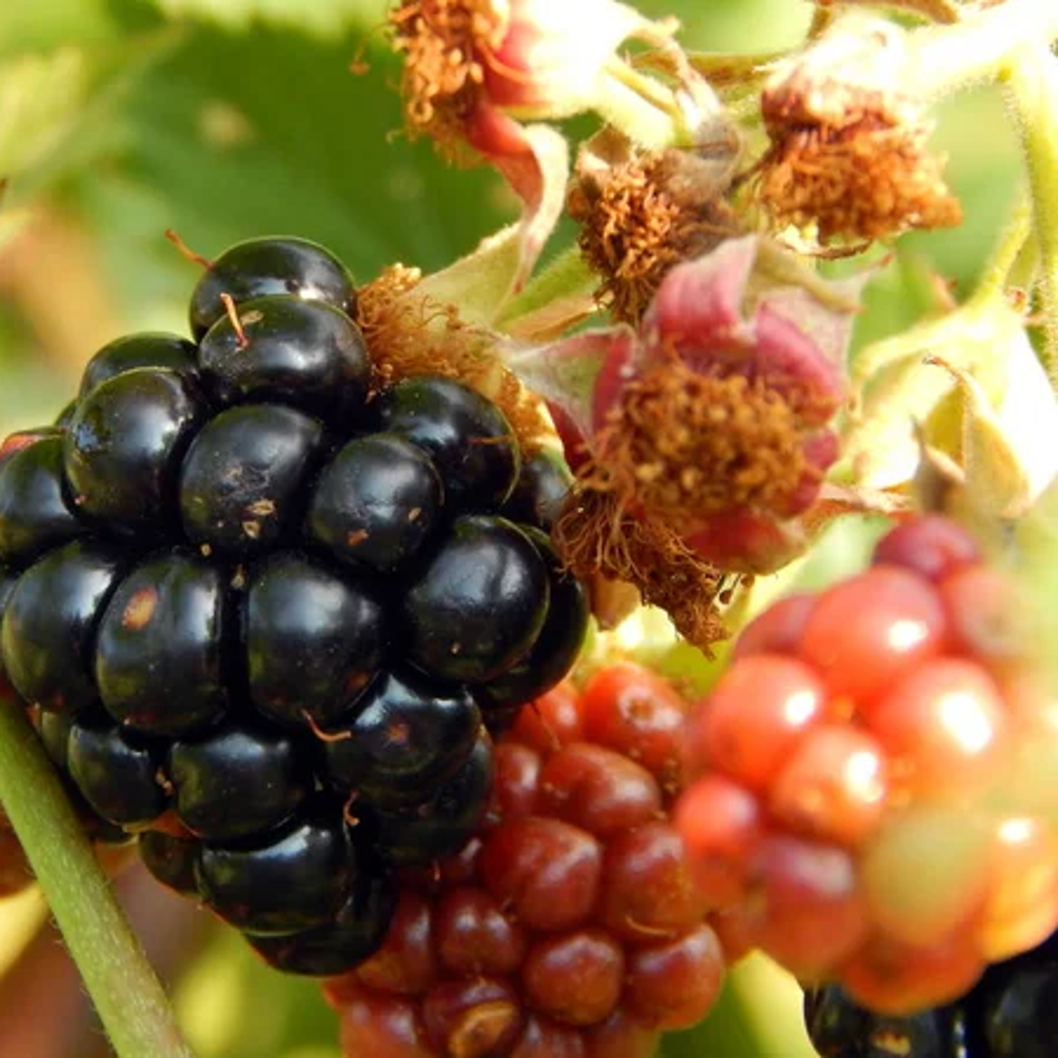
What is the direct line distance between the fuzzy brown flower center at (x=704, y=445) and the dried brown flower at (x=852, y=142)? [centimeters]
1.1 cm
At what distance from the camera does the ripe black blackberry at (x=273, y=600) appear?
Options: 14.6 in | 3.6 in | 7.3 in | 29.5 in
3.6 in
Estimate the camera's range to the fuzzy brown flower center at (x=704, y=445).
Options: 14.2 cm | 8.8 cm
8.8 cm
